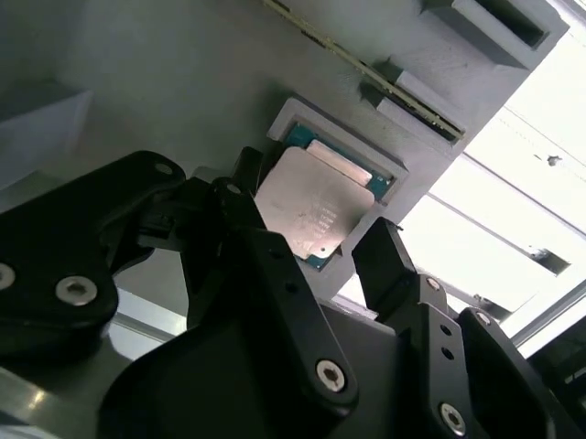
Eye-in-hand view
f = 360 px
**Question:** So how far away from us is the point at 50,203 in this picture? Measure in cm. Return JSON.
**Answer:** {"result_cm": 7}

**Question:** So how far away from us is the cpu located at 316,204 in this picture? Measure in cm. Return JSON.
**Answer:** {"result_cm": 15}

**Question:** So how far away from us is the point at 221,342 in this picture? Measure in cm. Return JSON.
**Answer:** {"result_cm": 7}

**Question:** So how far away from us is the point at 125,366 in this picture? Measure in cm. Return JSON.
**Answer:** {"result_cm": 6}

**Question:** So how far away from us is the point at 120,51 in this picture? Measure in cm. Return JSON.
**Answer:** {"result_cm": 14}

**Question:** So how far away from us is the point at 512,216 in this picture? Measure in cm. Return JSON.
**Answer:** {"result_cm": 18}

